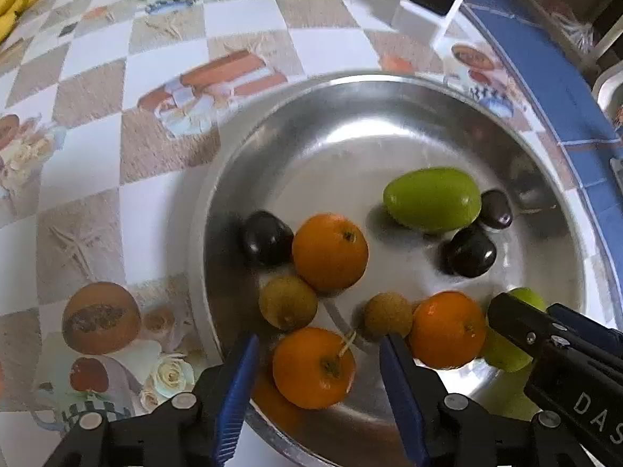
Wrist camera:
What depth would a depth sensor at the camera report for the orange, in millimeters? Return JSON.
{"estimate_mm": 127}
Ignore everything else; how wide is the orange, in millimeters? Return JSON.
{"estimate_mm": 36}
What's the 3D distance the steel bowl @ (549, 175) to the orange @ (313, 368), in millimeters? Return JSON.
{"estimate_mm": 198}
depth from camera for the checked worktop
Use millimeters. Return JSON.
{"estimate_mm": 161}
